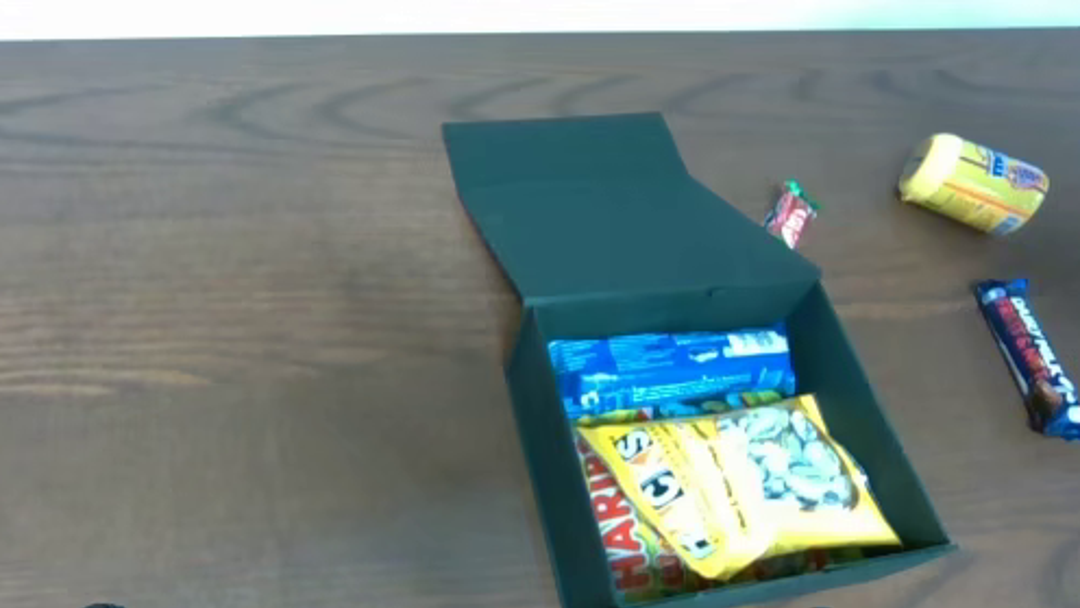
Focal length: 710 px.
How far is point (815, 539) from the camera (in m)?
0.393
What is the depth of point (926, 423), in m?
0.502
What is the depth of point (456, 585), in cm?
41.6
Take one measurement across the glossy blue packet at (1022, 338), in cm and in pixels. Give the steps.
Physical size ≈ 13.4 cm
Edge pixels: (994, 280), (1070, 439)
Apparent size = sqrt((1070 - 994)^2 + (439 - 280)^2) = 176 px
